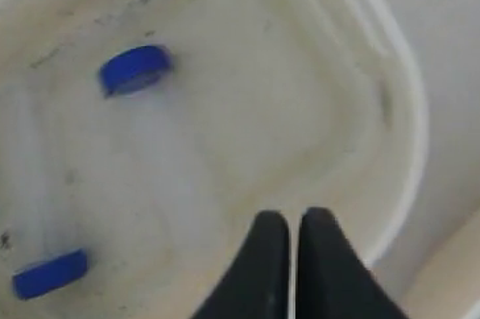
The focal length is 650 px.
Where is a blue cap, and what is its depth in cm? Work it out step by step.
Location: (52, 273)
Edges: (13, 290), (87, 260)
Apparent size = √((87 − 13)² + (290 − 260)²) = 80 px
True size ≈ 4.2 cm
Depth = focal length × true size ÷ apparent size = 650 × 4.2 ÷ 80 = 34.1 cm
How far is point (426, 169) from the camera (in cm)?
32.3
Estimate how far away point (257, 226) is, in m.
0.11
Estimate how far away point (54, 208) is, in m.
0.35
